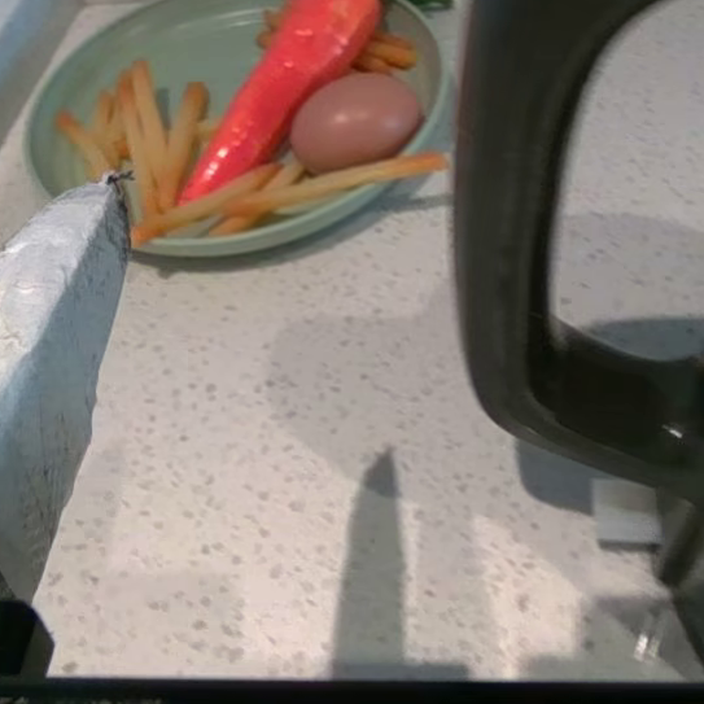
closest to lens, the egg or the green plate	The egg.
the egg width estimate	40 millimetres.
est. length of the egg	58 millimetres.
true distance the carrot to the egg	49 millimetres.
